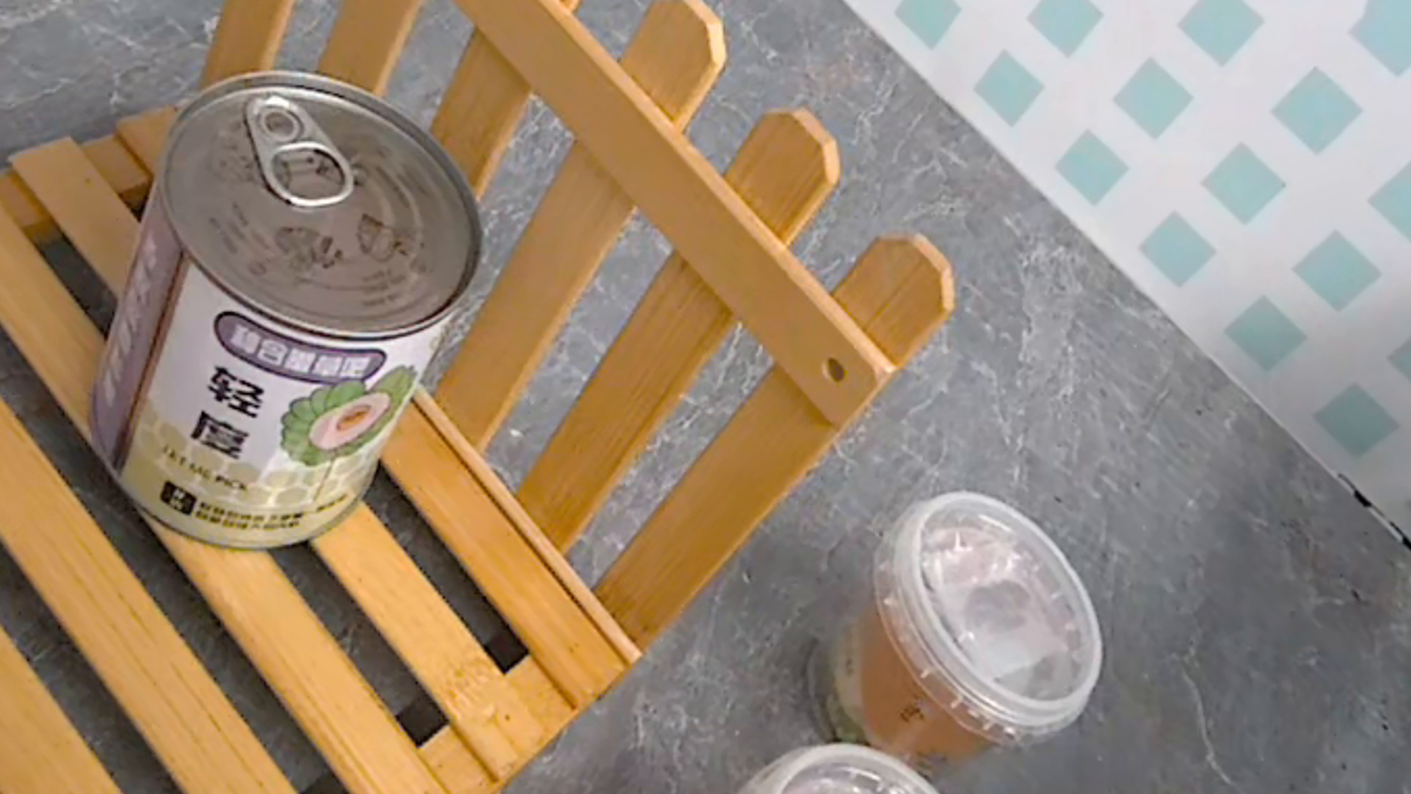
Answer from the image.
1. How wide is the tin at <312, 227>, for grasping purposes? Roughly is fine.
3 inches
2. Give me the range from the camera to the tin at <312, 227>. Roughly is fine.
12 inches
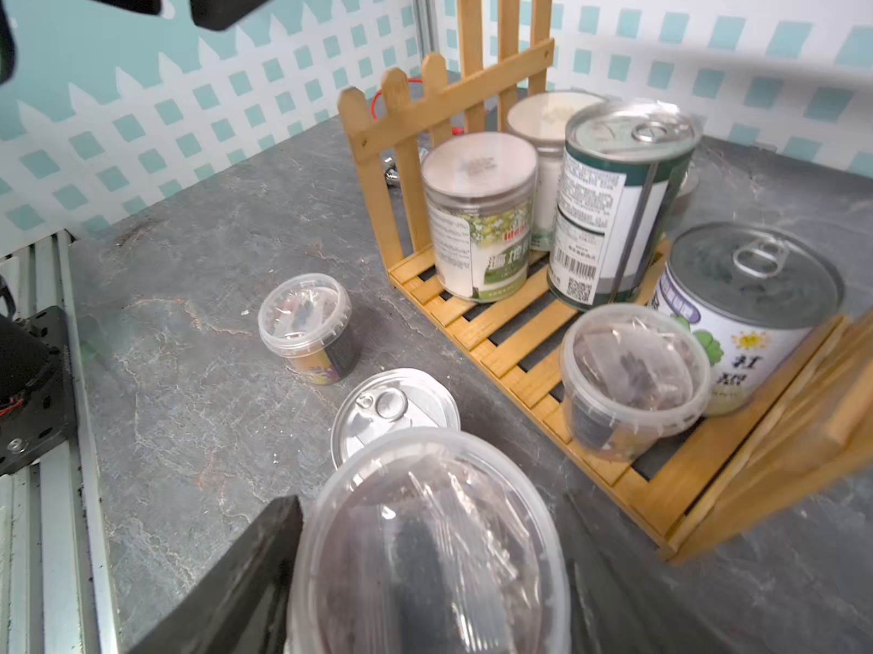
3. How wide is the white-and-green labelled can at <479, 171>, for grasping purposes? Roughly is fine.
3 inches
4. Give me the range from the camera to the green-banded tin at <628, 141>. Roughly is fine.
9 inches
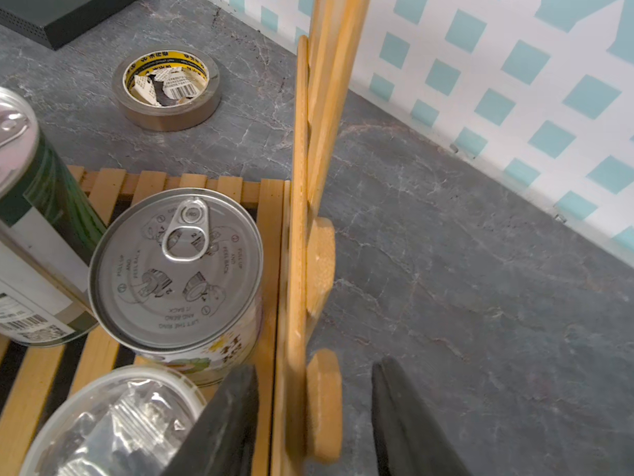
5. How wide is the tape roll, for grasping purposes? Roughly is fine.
4 inches
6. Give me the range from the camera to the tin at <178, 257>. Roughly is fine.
6 inches
